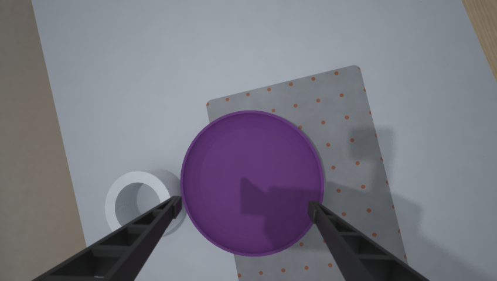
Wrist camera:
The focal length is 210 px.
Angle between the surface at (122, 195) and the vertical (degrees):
0 deg
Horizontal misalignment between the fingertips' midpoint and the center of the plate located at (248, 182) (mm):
18 millimeters
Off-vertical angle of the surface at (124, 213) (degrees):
0 deg
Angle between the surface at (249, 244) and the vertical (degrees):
51 deg
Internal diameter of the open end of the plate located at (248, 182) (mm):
206 millimeters
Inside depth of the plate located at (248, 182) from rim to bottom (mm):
19 millimeters
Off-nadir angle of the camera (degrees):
9 deg
